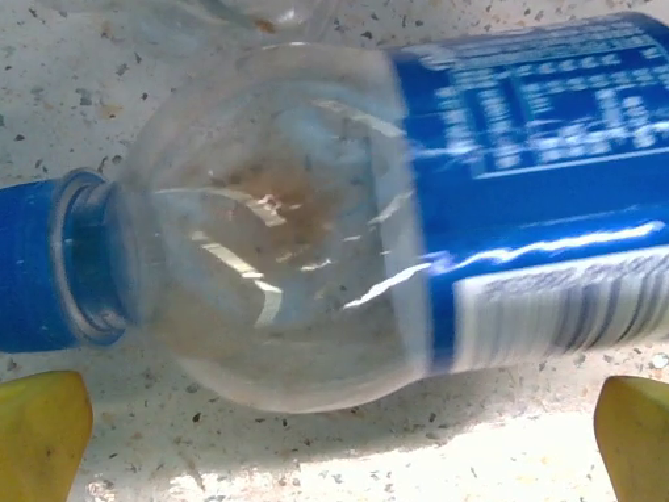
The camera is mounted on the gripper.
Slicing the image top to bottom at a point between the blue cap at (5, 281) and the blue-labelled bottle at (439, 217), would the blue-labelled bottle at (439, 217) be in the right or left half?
Right
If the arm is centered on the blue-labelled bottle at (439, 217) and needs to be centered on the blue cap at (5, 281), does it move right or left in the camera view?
Left
